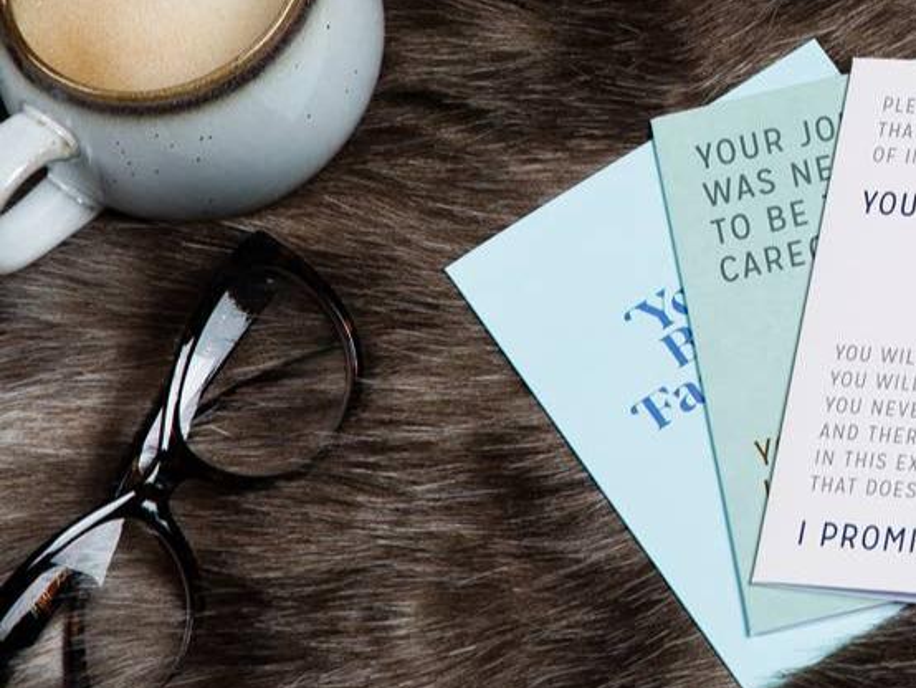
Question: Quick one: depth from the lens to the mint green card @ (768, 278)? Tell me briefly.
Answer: Approximately 71.0 cm.

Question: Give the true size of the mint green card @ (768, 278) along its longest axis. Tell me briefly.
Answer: Somewhere around 15.7 cm.

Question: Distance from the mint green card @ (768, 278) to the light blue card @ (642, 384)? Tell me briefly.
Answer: 4.7 cm or so.

